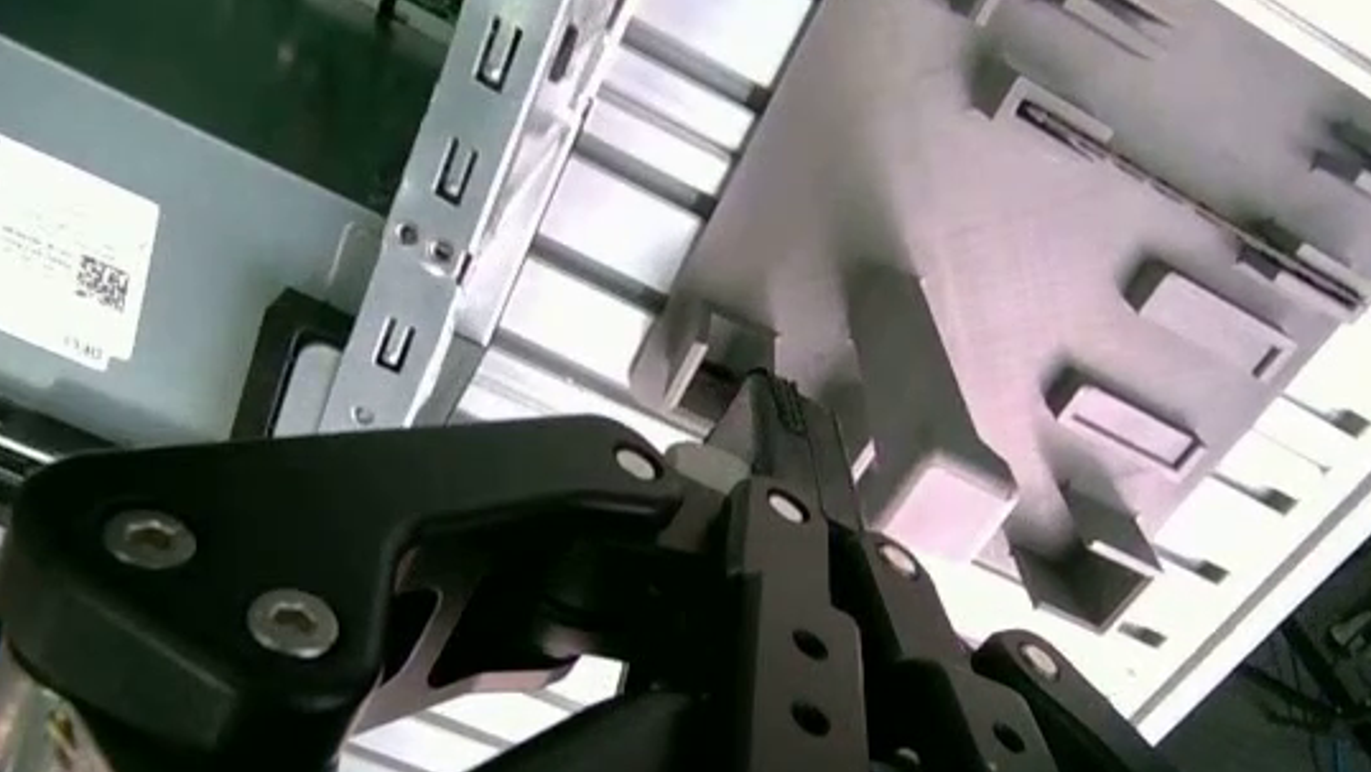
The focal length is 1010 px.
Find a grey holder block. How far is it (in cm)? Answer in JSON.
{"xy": [1160, 294], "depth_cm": 34.1}
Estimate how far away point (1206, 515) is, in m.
0.410
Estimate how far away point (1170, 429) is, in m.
0.372
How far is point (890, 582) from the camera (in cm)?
12.1
